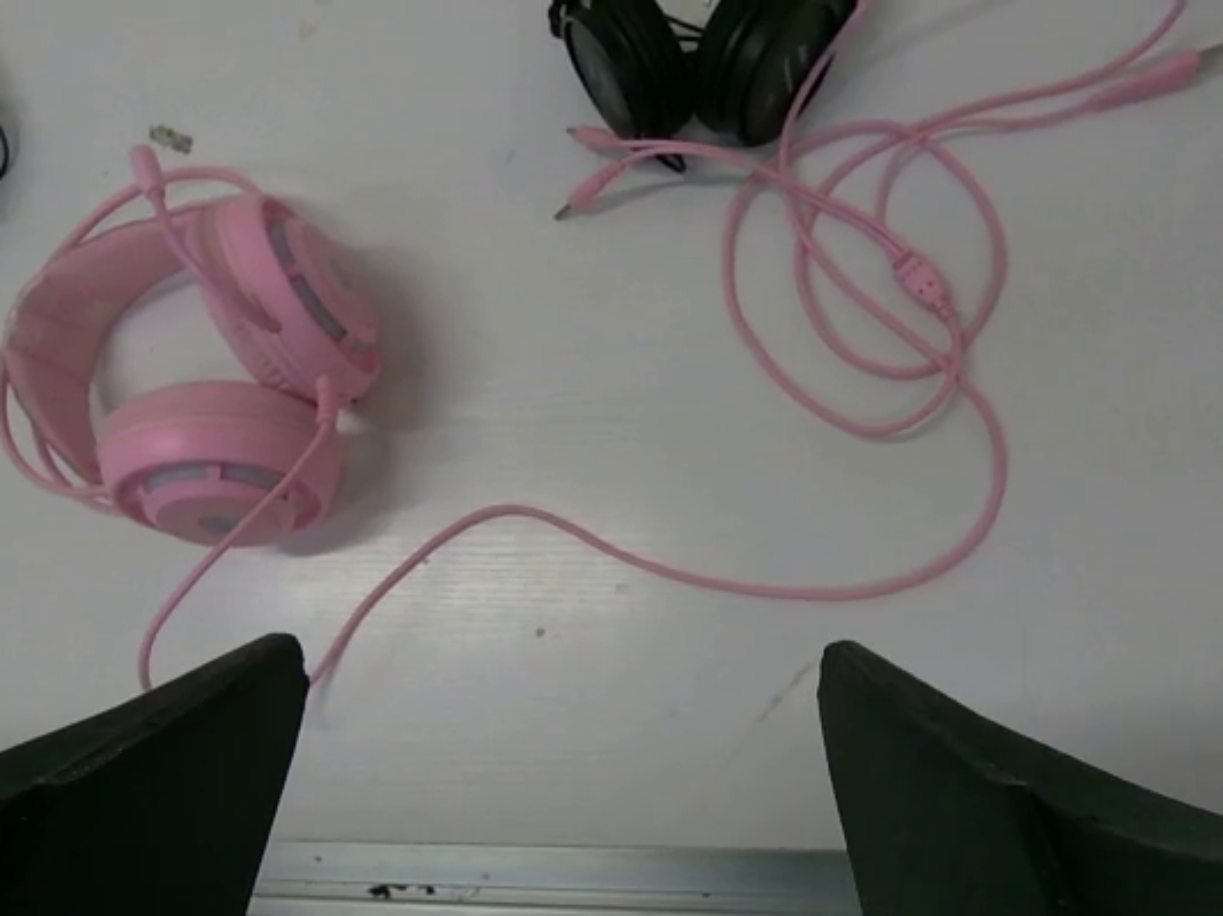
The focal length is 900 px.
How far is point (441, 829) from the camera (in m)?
0.433
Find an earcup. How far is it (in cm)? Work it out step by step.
Position in the image: (253, 239)
Edges: (236, 198), (329, 383)
Size in pixels = √((329 - 236)² + (383 - 198)²) = 207 px
Actual size ≈ 8.6 cm
Distance from the camera = focal length × actual size / size in pixels = 900 × 8.6 / 207 = 37.4 cm
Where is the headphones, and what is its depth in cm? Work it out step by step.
Position in the image: (216, 464)
Edges: (130, 518), (253, 184)
Size in pixels = √((253 - 130)² + (518 - 184)²) = 356 px
Actual size ≈ 15.8 cm
Distance from the camera = focal length × actual size / size in pixels = 900 × 15.8 / 356 = 39.9 cm
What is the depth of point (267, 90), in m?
0.496
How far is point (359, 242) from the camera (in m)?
0.473
